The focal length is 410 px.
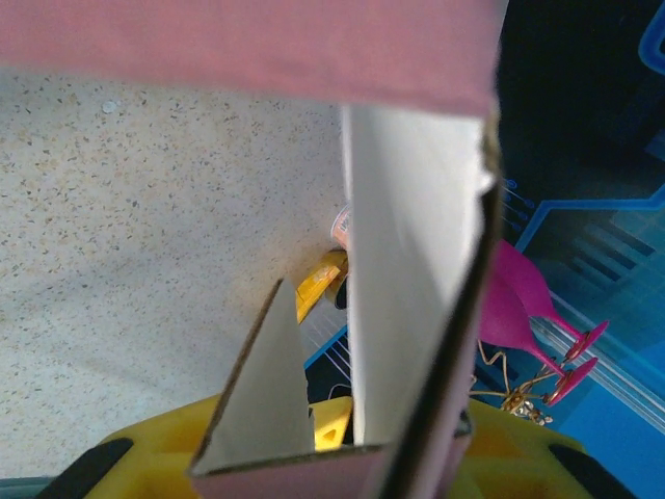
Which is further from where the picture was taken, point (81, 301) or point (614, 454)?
point (614, 454)

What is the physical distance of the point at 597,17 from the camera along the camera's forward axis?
0.401 m

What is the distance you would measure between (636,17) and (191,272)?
18.86 inches

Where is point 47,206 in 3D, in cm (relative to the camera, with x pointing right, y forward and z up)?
(-16.8, 23.6, 2.5)

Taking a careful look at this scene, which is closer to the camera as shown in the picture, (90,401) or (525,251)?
(90,401)

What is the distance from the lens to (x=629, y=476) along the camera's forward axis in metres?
0.705

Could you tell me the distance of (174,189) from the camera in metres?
0.294

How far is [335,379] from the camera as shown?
83.7cm

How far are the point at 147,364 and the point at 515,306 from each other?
0.408m

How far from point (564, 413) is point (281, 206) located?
70.4 centimetres

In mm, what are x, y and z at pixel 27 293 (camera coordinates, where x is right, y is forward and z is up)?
(-201, 263, -29)

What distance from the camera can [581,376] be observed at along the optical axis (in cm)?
42.0

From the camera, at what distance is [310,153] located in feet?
1.244

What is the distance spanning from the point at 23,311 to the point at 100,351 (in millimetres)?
93

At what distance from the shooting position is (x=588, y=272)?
0.661m

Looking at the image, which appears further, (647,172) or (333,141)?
(647,172)

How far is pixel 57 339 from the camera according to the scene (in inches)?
12.10

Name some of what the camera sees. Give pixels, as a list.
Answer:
- box (416,260)
